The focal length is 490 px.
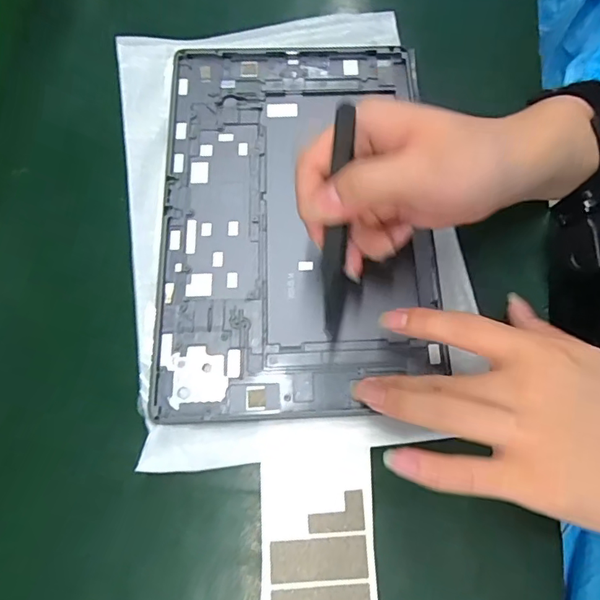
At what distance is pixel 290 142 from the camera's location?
0.326 m

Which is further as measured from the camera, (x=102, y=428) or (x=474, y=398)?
(x=102, y=428)

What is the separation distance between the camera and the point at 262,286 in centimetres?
29.6

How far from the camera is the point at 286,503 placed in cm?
26.1

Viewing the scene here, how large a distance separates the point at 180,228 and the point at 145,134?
74 millimetres

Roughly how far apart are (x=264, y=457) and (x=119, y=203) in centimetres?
18.3

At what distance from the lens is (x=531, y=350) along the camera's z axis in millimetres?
226

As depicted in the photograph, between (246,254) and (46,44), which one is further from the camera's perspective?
(46,44)

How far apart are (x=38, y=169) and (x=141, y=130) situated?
0.072 metres

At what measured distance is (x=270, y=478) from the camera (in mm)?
262

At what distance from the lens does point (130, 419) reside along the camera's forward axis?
0.917 feet

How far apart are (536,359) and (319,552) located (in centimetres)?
14.6

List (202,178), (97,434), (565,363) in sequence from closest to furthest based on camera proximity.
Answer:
(565,363)
(97,434)
(202,178)

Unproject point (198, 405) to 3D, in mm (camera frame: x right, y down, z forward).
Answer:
(-56, 58, 275)

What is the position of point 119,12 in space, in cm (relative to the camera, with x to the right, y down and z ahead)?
(-13.5, -21.6, 36.4)

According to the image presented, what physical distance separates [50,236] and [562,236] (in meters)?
0.318

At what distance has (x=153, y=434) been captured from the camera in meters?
0.262

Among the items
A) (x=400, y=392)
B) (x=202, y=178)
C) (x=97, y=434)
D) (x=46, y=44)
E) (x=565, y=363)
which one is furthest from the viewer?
(x=46, y=44)

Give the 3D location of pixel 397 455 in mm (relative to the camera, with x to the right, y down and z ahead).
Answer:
(45, 72, 227)

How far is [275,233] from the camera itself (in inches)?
12.02

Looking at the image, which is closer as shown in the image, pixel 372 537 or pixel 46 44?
pixel 372 537

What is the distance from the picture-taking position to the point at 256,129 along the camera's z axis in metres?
0.330

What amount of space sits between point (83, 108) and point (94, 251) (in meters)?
0.109
